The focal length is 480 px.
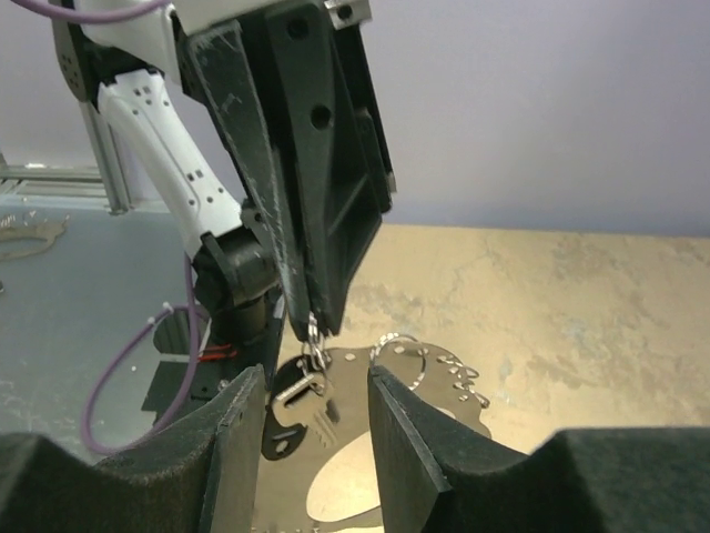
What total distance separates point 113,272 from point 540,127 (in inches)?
25.16

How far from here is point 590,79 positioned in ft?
2.20

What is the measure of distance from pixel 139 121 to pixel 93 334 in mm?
263

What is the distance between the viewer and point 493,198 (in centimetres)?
77.7

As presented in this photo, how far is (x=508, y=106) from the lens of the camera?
0.69 metres

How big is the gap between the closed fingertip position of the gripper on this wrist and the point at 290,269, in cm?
4.2

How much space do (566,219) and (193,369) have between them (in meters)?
0.62

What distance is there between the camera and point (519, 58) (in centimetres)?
65.3

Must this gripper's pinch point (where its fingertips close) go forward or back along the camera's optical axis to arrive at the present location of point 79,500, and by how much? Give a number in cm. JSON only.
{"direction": "back", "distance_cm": 11.0}

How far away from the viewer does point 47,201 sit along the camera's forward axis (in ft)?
2.57

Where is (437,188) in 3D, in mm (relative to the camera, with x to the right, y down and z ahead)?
(128, -122, 767)

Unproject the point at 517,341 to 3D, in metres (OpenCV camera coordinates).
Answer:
(0.195, 0.090, 0.592)

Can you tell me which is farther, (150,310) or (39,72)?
(39,72)

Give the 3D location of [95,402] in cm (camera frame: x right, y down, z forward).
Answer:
(-27.1, 14.2, 48.2)

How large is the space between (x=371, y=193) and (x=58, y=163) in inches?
34.62

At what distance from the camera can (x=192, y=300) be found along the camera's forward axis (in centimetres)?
47.6

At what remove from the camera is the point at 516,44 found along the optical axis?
2.107ft

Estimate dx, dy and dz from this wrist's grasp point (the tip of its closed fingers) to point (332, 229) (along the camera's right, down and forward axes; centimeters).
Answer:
(0.3, -4.3, 4.3)

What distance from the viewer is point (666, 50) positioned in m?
0.65

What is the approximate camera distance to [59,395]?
1.593ft

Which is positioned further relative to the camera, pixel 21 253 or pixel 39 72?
pixel 39 72

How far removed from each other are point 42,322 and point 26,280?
0.10 metres

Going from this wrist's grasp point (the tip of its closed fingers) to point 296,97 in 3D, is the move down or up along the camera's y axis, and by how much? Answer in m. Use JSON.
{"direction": "up", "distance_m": 0.091}

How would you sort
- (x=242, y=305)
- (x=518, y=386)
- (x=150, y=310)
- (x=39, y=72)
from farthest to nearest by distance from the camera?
1. (x=39, y=72)
2. (x=150, y=310)
3. (x=518, y=386)
4. (x=242, y=305)

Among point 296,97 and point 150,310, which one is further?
point 150,310

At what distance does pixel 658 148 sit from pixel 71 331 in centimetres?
84.3

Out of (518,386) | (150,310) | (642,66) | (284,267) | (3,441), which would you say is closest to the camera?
(3,441)
